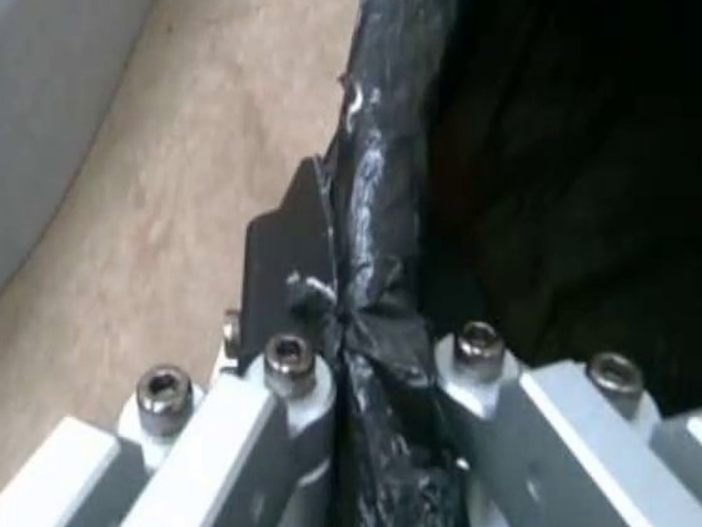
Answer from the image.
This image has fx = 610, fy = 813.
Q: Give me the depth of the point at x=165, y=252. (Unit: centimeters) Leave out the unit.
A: 50.9
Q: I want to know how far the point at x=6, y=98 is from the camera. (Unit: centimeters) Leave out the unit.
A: 43.9
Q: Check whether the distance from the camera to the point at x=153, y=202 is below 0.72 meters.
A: Yep.
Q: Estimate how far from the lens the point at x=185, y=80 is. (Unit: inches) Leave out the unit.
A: 24.1
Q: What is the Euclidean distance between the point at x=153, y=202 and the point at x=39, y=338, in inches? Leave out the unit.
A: 5.3
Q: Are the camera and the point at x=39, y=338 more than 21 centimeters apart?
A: Yep.
